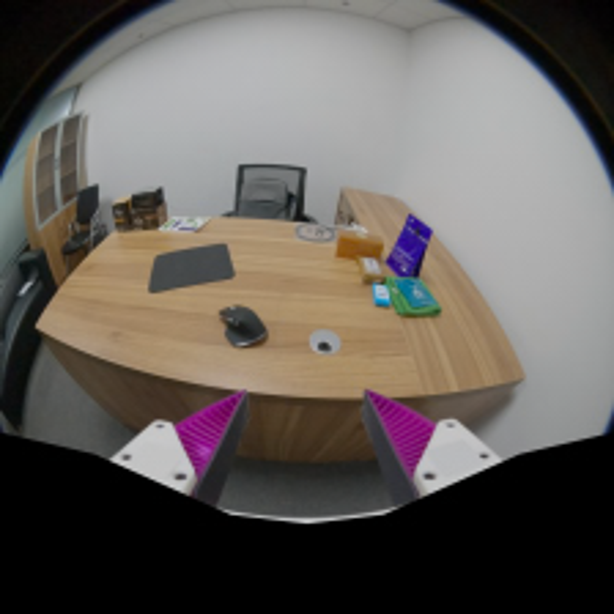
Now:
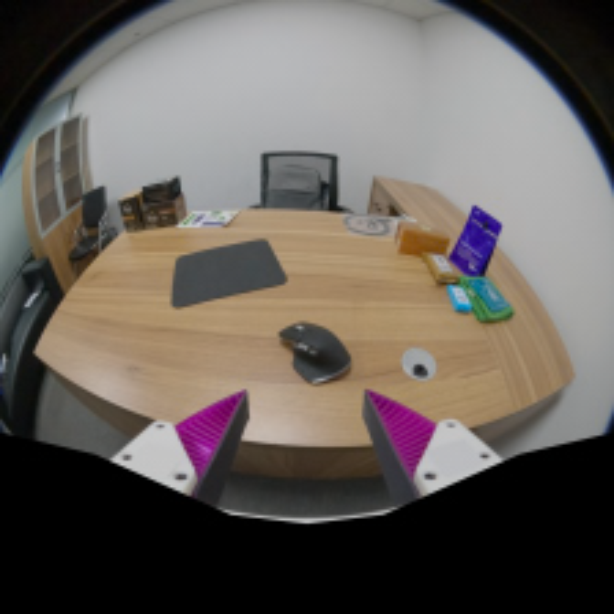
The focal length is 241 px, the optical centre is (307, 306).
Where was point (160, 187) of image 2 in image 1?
[146, 196]
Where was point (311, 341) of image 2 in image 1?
[236, 316]
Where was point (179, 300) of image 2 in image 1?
[154, 287]
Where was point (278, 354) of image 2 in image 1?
[216, 327]
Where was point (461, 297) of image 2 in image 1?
[382, 293]
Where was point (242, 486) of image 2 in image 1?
hidden
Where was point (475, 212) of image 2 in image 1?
[410, 220]
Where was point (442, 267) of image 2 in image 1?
[370, 268]
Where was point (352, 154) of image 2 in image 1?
[328, 165]
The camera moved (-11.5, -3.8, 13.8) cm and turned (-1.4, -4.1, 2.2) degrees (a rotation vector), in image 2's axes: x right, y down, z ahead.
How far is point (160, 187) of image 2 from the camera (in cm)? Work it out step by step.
Same point in image 1: (146, 196)
Lens distortion: too large to triangulate
Estimated depth ~ 61.6 cm
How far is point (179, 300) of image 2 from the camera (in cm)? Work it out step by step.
Same point in image 1: (154, 287)
Lens distortion: too large to triangulate
Estimated depth ~ 45.4 cm
